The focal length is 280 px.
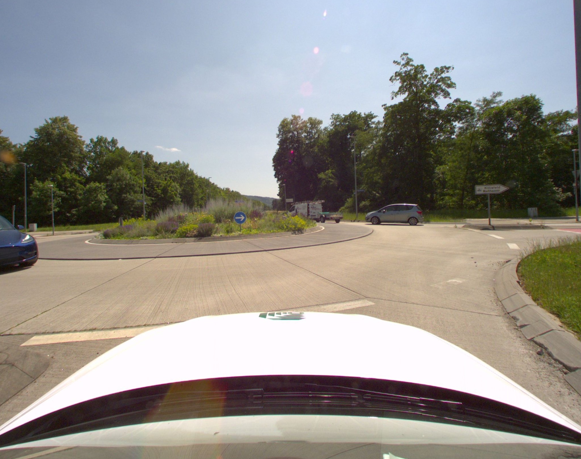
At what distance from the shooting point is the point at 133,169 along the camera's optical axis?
54.2 m

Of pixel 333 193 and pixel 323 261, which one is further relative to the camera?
pixel 333 193

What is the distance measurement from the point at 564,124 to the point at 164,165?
265 ft

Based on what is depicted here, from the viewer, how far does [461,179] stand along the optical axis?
37.2m

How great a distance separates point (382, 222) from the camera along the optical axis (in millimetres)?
21727

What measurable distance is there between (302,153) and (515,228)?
45.4 m

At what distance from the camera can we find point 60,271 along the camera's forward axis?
22.8 feet

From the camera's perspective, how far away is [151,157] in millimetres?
62864

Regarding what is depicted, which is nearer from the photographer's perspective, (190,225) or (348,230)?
(190,225)

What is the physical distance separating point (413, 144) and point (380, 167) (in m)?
5.05

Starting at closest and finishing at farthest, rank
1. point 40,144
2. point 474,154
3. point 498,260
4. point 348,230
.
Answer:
point 498,260
point 348,230
point 474,154
point 40,144

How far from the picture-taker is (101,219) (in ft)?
149

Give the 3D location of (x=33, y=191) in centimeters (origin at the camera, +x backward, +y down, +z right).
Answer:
(-3717, -532, -3640)

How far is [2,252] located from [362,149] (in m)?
45.4

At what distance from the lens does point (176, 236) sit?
11963 millimetres

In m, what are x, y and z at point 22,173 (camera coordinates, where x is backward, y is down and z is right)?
(-39.29, -8.30, -40.49)

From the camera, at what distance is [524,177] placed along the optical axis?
2832cm

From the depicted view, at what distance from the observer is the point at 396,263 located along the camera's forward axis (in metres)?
7.19

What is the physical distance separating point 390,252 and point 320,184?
45.6 meters

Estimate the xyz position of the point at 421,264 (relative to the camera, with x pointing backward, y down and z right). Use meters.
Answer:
(-7.01, 0.83, 3.19)

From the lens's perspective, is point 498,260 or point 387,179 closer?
point 498,260

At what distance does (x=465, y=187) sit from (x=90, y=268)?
38175 mm

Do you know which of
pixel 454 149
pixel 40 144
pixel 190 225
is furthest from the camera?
pixel 40 144
